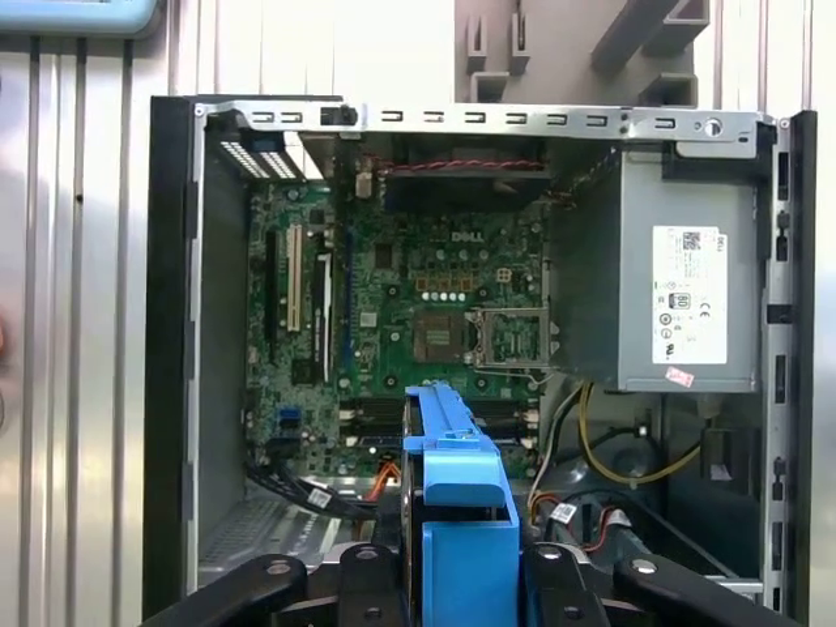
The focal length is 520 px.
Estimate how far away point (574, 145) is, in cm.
29.2
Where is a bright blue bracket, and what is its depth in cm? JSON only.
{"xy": [472, 558], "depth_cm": 11.4}
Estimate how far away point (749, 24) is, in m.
0.451
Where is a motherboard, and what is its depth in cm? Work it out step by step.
Pixel: (375, 301)
Endpoints: (248, 328), (551, 335)
Apparent size = √((551 - 248)² + (335 - 328)²) = 303 px
Actual size ≈ 24.7 cm
Distance from the camera = focal length · actual size / apparent size = 520 · 24.7 / 303 = 42.4 cm
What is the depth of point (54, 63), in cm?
45.0
